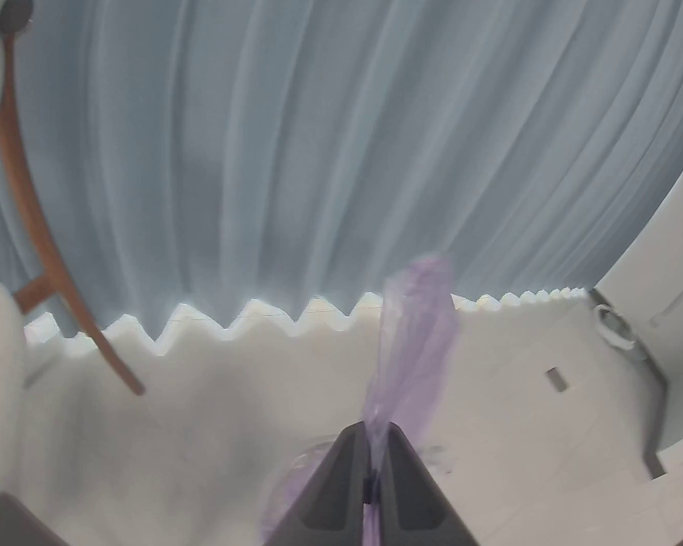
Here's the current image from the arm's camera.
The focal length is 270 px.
What distance separates the surface at (362, 304) from the camera in cm?
89.1

Where along the depth axis is the surface at (583, 255), counting from the camera in cm?
111.7

How far away from the viewer does the surface at (309, 260) sit in cm?
58.7

